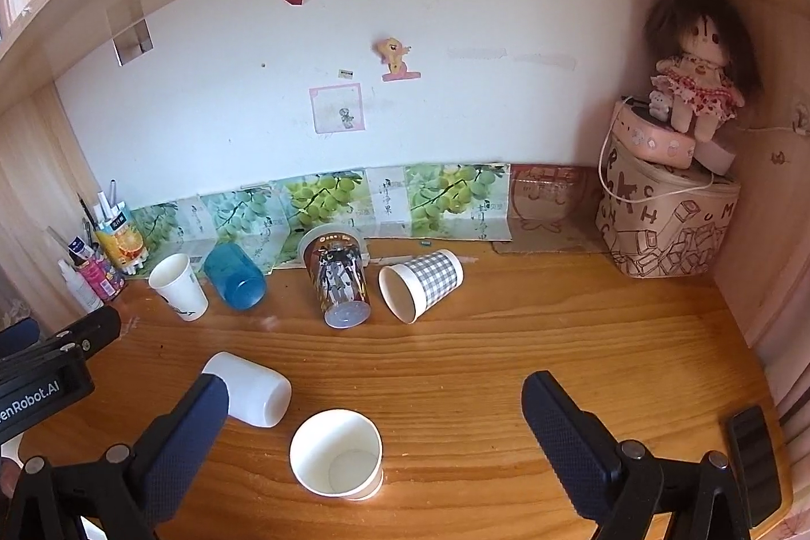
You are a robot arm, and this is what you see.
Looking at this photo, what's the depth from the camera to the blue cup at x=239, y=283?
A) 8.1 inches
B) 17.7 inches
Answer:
B) 17.7 inches
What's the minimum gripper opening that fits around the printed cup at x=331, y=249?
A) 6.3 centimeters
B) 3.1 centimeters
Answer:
A) 6.3 centimeters
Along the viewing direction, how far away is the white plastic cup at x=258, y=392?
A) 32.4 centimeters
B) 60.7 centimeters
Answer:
A) 32.4 centimeters
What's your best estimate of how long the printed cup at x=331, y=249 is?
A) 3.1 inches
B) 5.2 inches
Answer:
B) 5.2 inches
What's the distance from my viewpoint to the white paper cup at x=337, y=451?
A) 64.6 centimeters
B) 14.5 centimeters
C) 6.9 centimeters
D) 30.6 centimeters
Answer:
D) 30.6 centimeters
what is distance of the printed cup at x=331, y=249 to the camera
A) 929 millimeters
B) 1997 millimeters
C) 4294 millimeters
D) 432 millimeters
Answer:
D) 432 millimeters
